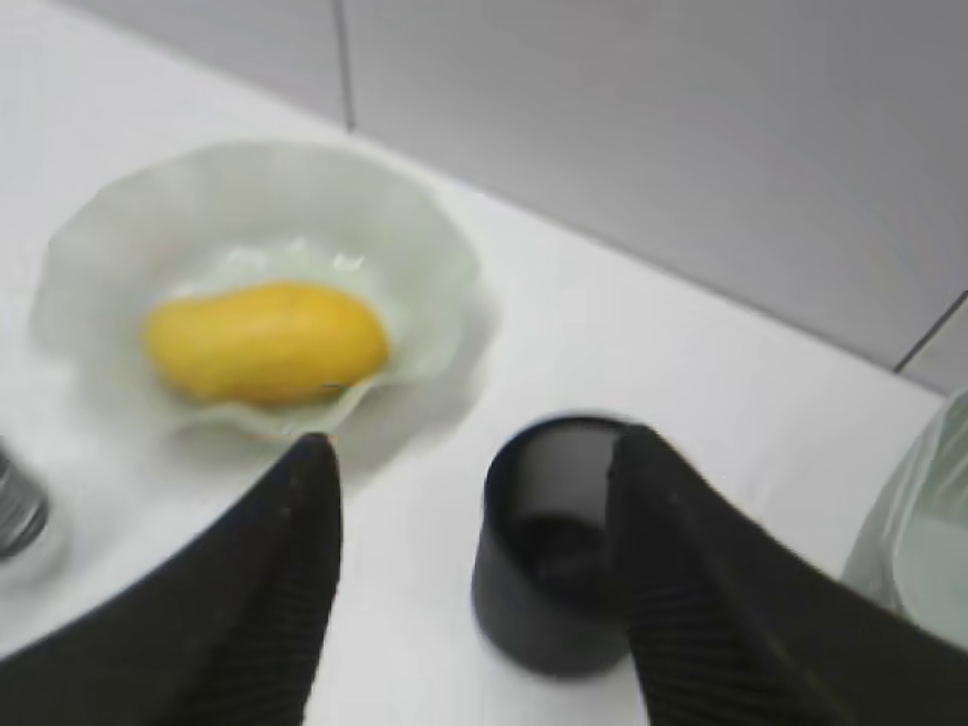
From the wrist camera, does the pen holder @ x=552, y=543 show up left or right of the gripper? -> right
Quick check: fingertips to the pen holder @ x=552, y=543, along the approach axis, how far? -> 6.0 inches
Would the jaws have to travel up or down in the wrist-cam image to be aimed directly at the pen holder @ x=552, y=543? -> down
